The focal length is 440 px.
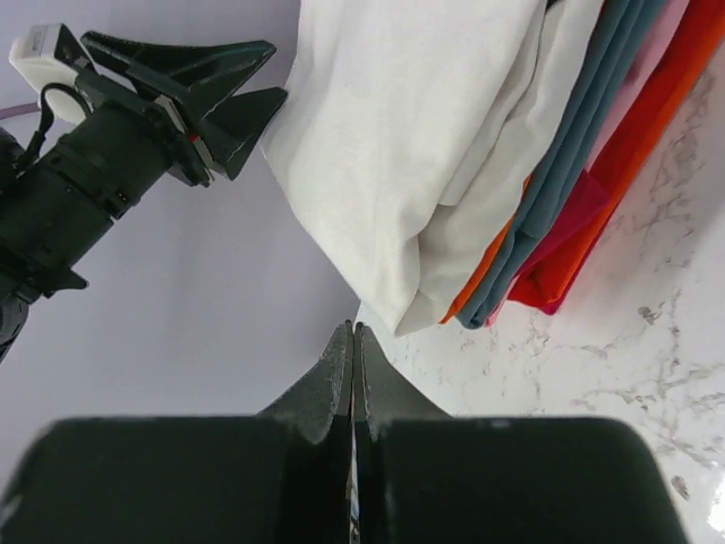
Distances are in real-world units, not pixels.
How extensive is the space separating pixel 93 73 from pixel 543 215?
286mm

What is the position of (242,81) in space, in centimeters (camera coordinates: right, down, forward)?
(-7.9, -12.9, 29.5)

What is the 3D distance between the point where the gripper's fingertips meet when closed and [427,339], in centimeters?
27.3

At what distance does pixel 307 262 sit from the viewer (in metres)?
0.556

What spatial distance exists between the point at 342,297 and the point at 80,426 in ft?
1.876

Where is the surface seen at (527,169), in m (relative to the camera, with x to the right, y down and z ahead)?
(0.066, -0.041, 0.175)

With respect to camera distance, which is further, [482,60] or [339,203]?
[339,203]

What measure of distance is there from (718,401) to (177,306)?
0.498 meters

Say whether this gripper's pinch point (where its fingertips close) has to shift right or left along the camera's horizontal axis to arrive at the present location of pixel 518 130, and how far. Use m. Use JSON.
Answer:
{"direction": "right", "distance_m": 0.062}

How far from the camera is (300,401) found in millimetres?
84

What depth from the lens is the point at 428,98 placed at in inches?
7.02

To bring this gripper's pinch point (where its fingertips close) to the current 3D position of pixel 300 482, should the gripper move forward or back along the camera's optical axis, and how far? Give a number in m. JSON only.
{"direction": "back", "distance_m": 0.108}

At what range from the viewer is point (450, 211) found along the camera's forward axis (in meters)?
0.189

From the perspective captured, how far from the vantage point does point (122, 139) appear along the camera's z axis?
27.7cm

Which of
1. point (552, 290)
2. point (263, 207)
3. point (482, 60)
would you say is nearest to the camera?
point (482, 60)

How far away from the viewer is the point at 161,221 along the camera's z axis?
0.464 meters

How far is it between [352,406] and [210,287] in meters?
0.475

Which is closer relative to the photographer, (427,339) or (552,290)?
(552,290)

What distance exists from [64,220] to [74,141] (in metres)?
0.050

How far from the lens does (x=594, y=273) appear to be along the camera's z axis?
0.265 m

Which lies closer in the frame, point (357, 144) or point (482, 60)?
point (482, 60)

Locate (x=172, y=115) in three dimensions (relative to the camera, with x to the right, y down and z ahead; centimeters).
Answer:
(-11.6, -9.7, 27.1)

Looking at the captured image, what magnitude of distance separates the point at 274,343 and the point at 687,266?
485 mm

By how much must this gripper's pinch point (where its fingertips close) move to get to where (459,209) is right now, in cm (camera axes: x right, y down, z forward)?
(4.4, -4.8, 3.9)

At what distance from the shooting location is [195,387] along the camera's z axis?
1.940 feet

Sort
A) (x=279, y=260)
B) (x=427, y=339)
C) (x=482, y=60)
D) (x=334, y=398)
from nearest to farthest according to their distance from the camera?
(x=334, y=398) < (x=482, y=60) < (x=427, y=339) < (x=279, y=260)

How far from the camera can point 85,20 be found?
359mm
